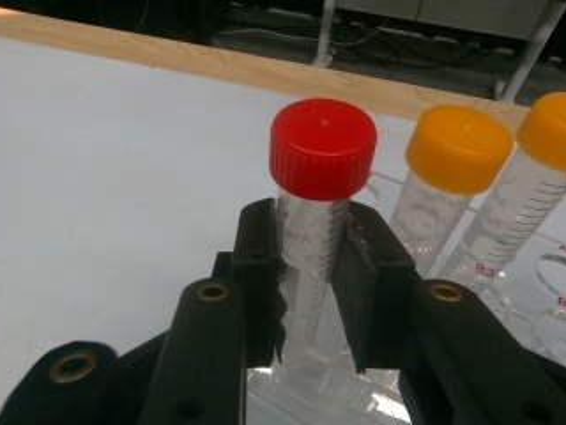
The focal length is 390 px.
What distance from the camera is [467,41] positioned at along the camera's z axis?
186.0 centimetres

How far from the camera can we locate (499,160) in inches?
3.29

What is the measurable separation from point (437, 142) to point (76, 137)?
0.257m

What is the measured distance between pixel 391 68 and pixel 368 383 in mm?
1769

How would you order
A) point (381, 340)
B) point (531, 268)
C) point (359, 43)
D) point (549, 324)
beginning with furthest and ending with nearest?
point (359, 43)
point (531, 268)
point (549, 324)
point (381, 340)

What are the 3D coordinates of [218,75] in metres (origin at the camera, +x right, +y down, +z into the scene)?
(-0.063, -0.134, 0.374)

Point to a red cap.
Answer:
[322, 146]

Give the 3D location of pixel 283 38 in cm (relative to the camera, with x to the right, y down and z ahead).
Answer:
(0.3, -84.2, 185.4)

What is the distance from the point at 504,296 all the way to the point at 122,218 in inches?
8.25

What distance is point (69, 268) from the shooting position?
0.192m

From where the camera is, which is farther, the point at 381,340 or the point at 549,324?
the point at 549,324

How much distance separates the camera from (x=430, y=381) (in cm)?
6.9

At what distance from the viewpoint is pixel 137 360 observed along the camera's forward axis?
0.212 ft

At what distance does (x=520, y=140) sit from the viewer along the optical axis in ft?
0.337

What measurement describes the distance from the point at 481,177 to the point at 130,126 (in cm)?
25.3

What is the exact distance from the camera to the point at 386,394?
0.148 metres

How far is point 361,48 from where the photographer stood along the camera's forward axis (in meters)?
1.824

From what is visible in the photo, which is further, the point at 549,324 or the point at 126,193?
the point at 126,193
